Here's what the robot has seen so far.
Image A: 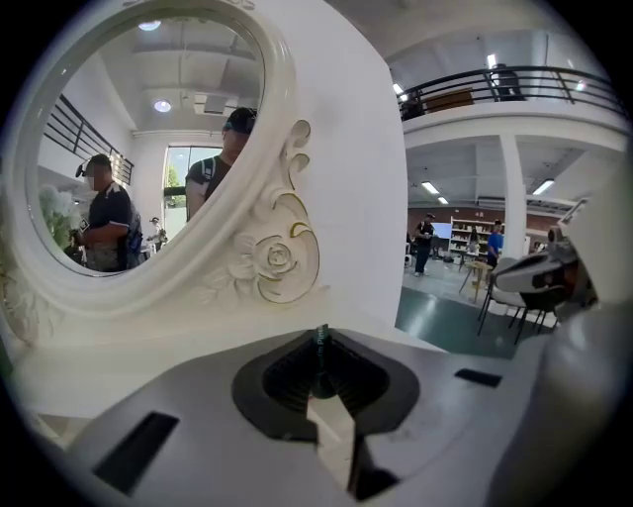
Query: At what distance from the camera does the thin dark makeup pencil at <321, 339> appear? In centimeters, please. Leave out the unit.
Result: 9.4
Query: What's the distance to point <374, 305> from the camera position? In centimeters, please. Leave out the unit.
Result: 52.4
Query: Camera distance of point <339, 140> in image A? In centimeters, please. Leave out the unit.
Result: 33.1
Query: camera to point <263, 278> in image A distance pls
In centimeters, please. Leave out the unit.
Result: 20.7
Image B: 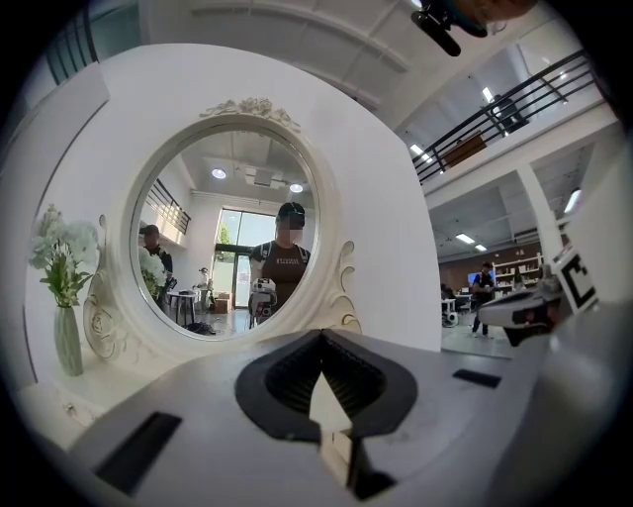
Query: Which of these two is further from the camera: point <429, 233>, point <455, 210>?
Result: point <455, 210>
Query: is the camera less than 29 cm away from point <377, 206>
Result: no
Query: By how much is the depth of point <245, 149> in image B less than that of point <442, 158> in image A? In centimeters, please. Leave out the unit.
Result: 169.3
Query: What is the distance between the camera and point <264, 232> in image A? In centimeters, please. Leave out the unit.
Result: 20.5
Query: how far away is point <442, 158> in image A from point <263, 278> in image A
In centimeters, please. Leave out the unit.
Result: 355.9
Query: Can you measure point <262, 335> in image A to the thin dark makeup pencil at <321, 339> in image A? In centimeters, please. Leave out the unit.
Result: 13.9
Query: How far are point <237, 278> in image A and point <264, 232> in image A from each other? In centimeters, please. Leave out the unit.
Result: 7.6
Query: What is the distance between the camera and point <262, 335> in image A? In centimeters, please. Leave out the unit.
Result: 19.0
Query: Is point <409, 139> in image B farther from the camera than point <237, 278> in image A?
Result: yes
